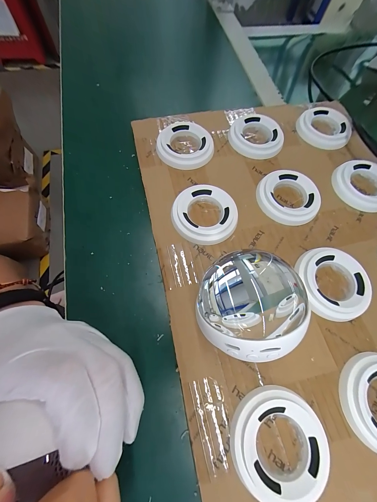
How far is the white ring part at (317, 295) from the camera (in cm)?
20.6
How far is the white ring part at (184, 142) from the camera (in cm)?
26.0
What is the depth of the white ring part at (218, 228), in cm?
22.7
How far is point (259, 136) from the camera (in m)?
0.269
